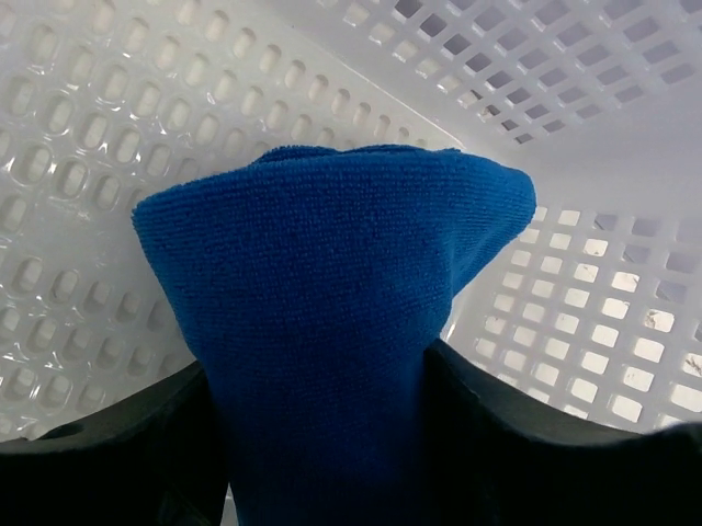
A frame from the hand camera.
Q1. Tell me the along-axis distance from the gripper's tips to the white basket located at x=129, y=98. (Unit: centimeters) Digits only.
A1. 4.4

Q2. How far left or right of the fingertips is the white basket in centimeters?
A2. left by 6.1

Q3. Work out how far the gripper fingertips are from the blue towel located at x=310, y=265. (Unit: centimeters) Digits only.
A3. 6.8

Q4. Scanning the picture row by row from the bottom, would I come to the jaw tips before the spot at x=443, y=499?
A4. no

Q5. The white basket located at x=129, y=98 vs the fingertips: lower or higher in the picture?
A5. higher

